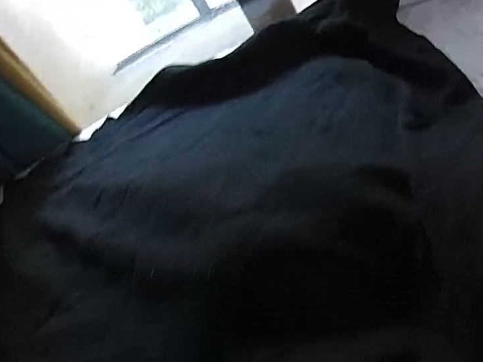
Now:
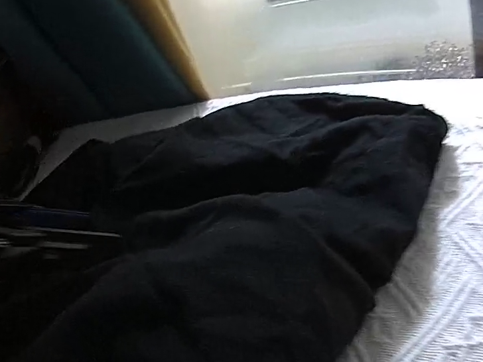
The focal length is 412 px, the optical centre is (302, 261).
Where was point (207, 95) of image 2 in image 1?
[80, 129]
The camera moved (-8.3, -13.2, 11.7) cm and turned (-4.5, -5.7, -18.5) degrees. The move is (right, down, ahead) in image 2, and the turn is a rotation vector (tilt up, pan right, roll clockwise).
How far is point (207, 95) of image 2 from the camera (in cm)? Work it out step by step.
Match in image 1: (80, 129)
Lens distortion: too large to triangulate
Depth ≈ 36.9 cm
